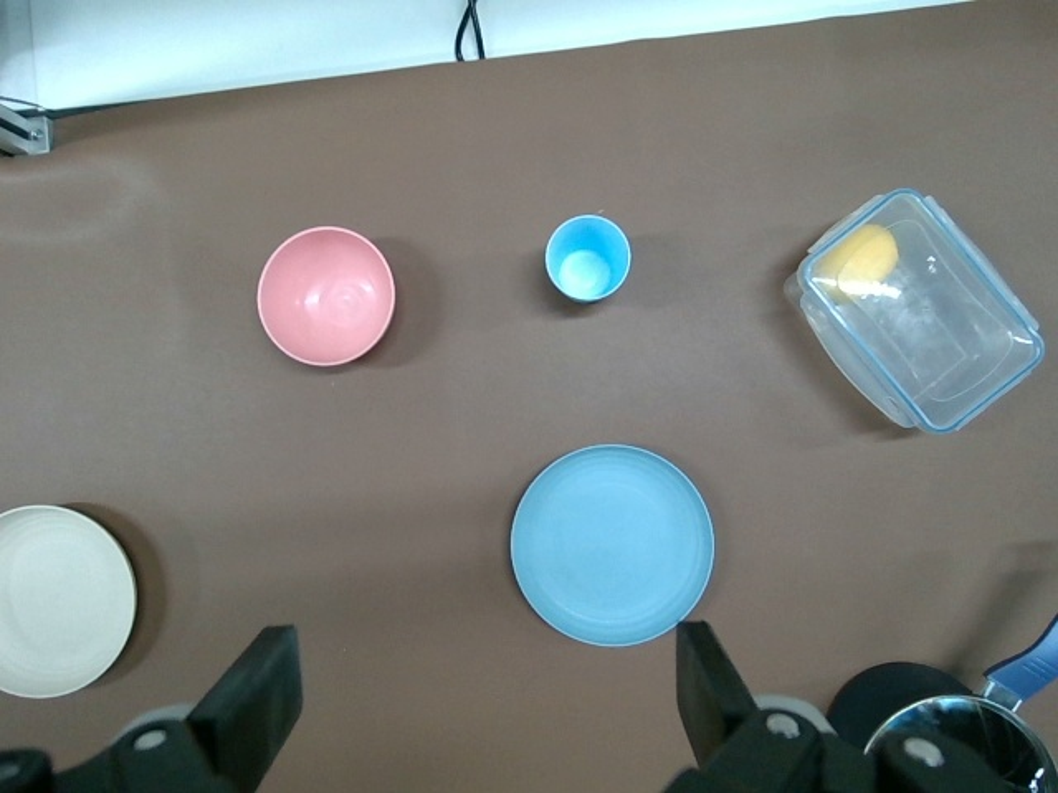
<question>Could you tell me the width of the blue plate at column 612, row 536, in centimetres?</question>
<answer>about 20.1 cm</answer>
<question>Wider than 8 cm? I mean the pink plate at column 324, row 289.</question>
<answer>yes</answer>
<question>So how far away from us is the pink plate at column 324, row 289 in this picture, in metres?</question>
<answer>about 0.645 m</answer>
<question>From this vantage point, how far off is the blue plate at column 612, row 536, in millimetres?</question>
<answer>about 648 mm</answer>
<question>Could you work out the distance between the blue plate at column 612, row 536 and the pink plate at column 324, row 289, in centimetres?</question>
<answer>about 38.3 cm</answer>
